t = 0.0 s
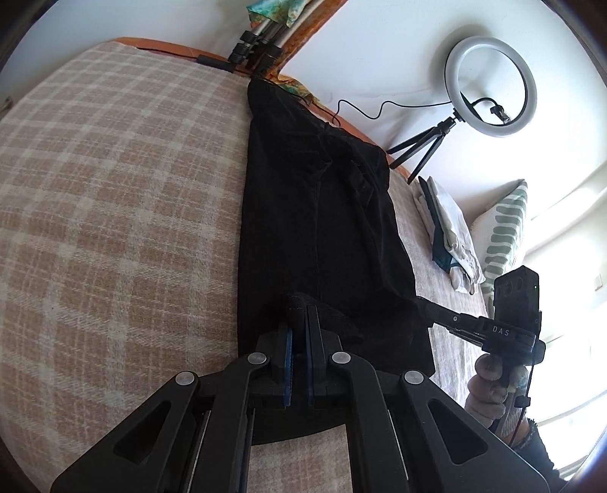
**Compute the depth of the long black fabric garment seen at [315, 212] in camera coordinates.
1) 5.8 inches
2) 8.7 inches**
2) 8.7 inches

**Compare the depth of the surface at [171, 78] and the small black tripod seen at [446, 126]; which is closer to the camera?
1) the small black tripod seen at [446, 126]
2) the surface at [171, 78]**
2) the surface at [171, 78]

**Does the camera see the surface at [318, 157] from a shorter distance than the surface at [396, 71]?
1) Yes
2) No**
1) Yes

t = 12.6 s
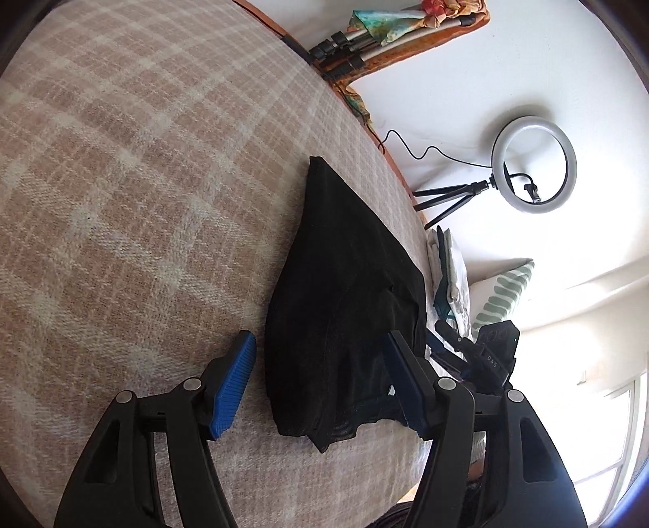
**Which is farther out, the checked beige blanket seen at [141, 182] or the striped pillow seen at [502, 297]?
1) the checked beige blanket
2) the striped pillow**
2) the striped pillow

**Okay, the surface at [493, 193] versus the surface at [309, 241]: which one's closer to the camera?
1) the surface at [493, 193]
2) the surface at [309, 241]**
2) the surface at [309, 241]

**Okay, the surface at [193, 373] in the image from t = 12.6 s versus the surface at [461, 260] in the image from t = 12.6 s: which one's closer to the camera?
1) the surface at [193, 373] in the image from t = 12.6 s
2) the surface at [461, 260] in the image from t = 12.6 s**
1) the surface at [193, 373] in the image from t = 12.6 s

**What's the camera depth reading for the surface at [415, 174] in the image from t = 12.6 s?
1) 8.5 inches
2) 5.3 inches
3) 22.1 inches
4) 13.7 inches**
3) 22.1 inches

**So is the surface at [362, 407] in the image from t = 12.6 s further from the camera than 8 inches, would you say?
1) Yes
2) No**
2) No

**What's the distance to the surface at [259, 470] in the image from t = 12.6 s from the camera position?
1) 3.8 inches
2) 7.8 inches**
1) 3.8 inches

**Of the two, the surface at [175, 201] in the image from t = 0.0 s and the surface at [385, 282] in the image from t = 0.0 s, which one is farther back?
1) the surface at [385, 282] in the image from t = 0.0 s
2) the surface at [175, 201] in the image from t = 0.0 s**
1) the surface at [385, 282] in the image from t = 0.0 s

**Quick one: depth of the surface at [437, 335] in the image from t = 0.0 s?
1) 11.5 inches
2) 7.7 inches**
1) 11.5 inches

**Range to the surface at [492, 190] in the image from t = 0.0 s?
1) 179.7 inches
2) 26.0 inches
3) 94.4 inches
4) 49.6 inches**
2) 26.0 inches

